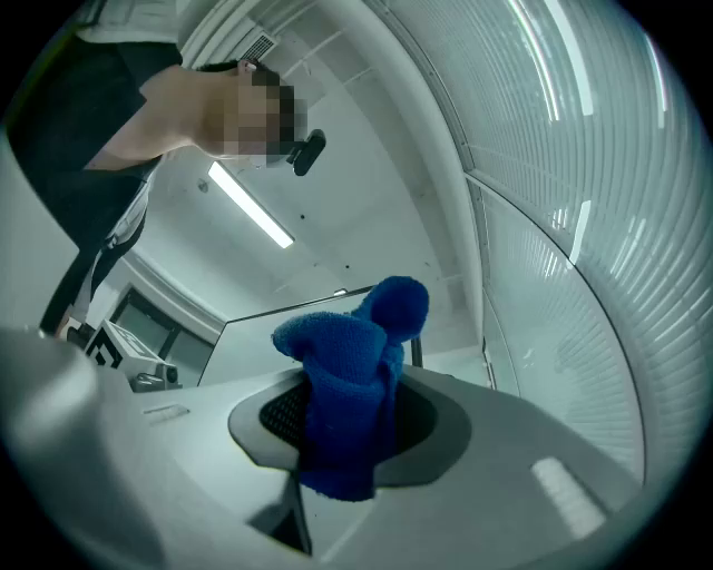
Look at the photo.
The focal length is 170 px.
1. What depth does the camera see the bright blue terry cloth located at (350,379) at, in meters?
Depth: 0.068 meters.
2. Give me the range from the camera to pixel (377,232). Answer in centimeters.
Roughly 230.1 centimeters.
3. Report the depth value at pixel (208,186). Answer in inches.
Estimated at 66.1 inches.
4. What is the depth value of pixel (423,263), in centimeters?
Somewhere near 257.8 centimeters.
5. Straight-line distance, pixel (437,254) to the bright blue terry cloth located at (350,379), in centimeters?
~271.9 centimeters
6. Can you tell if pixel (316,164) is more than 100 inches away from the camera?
no
